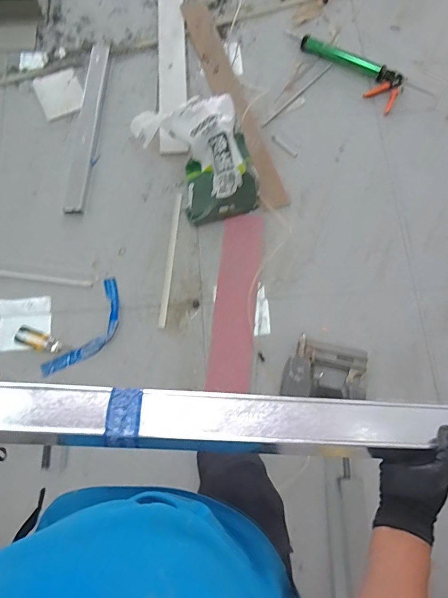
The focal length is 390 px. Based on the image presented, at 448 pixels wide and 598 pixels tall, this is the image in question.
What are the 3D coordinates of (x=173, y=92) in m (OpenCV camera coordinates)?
(-0.195, -0.789, 1.509)

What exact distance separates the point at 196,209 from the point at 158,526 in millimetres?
1181

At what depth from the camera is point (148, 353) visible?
133.5 centimetres

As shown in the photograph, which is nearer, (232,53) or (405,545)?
(405,545)

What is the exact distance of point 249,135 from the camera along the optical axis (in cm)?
145.0

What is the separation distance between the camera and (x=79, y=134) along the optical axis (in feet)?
4.831

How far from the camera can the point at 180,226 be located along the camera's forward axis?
4.658 feet

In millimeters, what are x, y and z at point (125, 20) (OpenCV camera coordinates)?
(-376, -1058, 1497)

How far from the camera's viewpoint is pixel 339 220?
1.381 meters

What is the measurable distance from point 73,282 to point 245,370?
0.665 m

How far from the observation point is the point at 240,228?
1.397 m

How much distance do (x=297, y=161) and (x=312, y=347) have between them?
676mm

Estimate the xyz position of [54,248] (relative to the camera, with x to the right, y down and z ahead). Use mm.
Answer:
(-602, -179, 1402)

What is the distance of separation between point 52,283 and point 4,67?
854mm

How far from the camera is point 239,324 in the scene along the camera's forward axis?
1343mm

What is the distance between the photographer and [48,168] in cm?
144.0

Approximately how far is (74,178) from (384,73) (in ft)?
3.905

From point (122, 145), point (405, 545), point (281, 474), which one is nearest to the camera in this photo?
point (405, 545)

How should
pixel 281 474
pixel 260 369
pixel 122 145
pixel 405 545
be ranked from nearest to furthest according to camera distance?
1. pixel 405 545
2. pixel 281 474
3. pixel 260 369
4. pixel 122 145

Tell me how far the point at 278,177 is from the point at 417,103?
1.888 ft

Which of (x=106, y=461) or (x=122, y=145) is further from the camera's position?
(x=122, y=145)

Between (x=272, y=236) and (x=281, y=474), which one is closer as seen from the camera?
(x=281, y=474)

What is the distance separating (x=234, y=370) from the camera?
4.295ft
